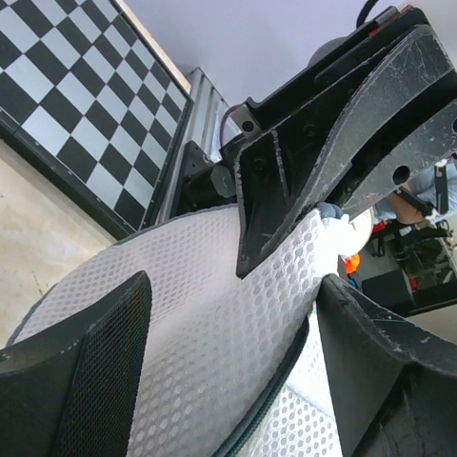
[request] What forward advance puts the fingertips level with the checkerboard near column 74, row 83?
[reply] About 11.7 in.
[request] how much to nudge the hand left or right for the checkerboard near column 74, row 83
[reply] 6.4 in left.
